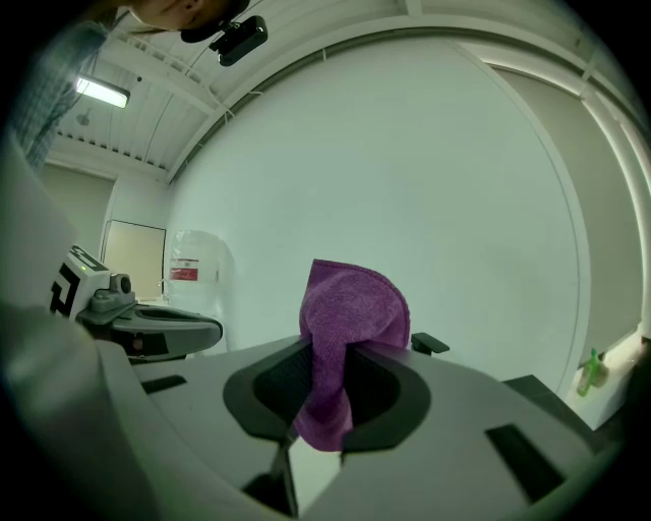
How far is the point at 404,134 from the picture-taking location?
0.43m

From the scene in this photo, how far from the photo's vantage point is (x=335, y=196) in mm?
515

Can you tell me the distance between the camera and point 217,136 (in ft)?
4.11

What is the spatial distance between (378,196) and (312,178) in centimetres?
27.8

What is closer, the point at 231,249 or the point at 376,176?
the point at 376,176

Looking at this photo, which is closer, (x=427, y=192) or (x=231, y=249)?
(x=427, y=192)

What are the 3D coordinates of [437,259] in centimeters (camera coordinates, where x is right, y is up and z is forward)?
(30.2, 0.1, 36.9)

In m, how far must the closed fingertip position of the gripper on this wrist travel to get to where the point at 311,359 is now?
0.02

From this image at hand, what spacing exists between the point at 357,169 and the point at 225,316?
0.97m

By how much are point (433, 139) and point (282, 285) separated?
0.77 m

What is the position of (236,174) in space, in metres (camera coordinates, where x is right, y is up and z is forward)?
(-0.597, 0.563, 0.845)

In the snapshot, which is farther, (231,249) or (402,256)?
(231,249)

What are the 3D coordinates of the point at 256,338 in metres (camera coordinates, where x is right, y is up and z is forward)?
(-0.322, -0.355, 0.621)

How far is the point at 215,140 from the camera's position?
4.096 ft

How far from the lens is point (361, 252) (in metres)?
0.46

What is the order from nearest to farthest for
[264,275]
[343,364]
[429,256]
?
[343,364], [429,256], [264,275]

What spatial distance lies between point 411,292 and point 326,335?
38.3 cm

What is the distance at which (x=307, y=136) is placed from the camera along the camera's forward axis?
2.002 ft

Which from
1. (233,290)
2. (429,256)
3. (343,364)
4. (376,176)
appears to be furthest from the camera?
(233,290)

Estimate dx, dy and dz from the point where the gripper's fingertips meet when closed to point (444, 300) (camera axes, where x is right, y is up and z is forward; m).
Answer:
(0.323, -0.056, 0.246)

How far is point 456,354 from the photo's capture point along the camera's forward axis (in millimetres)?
316

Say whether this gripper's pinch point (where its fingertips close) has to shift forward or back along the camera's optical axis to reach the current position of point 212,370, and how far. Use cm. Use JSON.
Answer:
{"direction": "back", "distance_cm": 6.0}

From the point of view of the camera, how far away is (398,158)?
433 millimetres

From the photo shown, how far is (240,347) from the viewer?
67.4cm

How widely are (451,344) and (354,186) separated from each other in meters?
0.57

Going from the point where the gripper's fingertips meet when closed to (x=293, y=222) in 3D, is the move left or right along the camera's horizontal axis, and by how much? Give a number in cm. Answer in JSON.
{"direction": "left", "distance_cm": 12.6}

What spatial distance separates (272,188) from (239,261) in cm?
39.1
